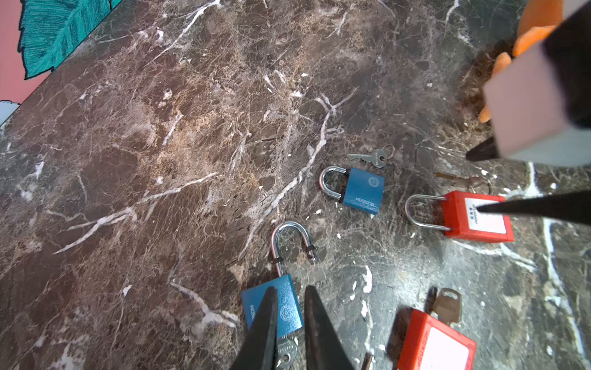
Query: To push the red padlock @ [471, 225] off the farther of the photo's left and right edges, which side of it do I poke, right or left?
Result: right
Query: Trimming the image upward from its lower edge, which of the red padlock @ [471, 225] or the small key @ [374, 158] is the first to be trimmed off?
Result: the red padlock
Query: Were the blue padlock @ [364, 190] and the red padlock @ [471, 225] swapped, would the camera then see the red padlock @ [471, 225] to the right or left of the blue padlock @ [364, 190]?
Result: left
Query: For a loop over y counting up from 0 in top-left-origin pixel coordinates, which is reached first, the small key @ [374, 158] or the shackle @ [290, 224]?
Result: the small key
